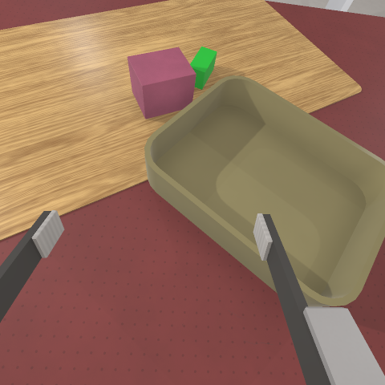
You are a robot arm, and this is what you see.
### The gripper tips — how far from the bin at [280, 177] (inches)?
Roughly 10.5 inches.

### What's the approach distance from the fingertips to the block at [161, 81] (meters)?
The block at [161, 81]: 0.259 meters.

